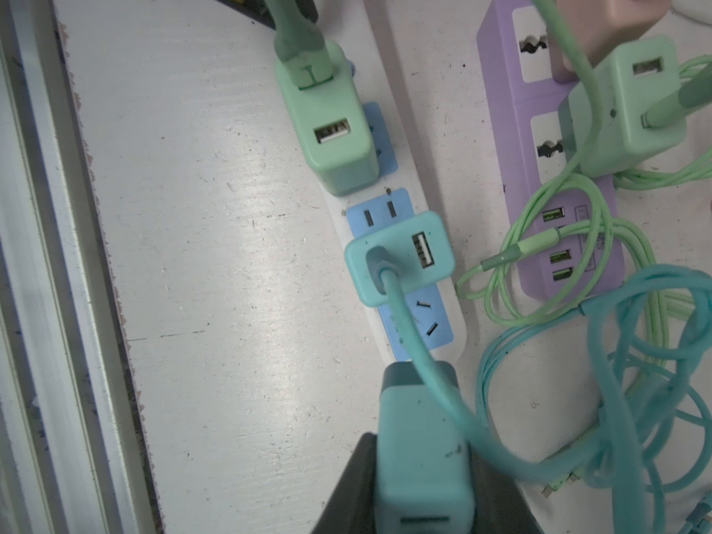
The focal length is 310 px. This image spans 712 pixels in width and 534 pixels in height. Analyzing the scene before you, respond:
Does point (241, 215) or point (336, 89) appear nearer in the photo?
point (336, 89)

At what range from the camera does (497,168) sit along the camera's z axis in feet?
0.592

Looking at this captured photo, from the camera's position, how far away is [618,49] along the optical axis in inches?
4.03

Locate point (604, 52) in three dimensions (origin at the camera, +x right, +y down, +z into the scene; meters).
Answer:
(0.104, -0.085, 0.114)

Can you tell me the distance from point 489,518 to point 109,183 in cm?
23.9

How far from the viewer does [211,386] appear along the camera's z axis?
20.2cm

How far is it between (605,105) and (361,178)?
0.105m

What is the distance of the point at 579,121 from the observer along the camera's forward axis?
0.419 ft

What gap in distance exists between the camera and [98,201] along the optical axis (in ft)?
0.671

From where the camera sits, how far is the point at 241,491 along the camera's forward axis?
7.97 inches

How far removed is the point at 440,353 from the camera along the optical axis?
0.161m

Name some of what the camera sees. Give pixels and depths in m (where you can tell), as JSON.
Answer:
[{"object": "green charger", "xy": [324, 116], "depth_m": 0.120}, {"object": "teal plug", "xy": [423, 489], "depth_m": 0.070}, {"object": "empty three-slot outlet", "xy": [436, 319], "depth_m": 0.161}, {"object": "teal cable", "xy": [404, 319]}, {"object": "teal charger", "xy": [400, 257], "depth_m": 0.117}, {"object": "purple strip", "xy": [497, 55], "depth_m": 0.157}]

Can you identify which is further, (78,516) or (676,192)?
(78,516)

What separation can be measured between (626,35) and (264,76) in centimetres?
18.0

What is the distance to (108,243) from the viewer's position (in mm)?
206

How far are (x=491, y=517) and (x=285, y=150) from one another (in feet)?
0.622

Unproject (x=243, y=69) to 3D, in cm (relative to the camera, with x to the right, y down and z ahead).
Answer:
(-6.2, -10.6, 19.6)

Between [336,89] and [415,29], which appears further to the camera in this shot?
[415,29]
